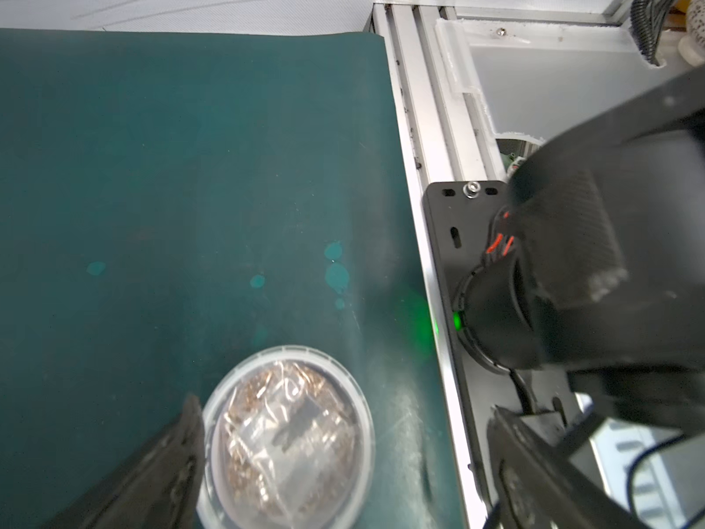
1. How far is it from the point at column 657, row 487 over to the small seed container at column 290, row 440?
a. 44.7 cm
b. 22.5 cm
b.
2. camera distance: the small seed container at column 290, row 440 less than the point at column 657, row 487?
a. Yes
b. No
a.
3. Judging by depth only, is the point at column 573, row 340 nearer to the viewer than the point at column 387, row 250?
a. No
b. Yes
b.
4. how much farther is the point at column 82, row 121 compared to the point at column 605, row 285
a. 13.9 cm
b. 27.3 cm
a.
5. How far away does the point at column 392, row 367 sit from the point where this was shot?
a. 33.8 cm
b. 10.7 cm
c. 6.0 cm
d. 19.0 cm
d.
